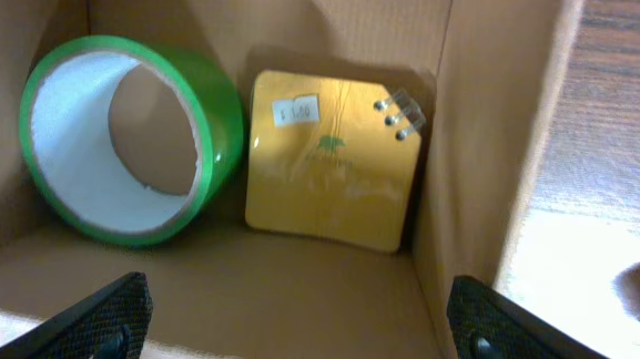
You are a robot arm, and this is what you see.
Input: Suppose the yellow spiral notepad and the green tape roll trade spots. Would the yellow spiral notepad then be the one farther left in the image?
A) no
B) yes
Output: B
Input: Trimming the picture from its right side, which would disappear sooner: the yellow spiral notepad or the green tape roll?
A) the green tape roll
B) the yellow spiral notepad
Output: B
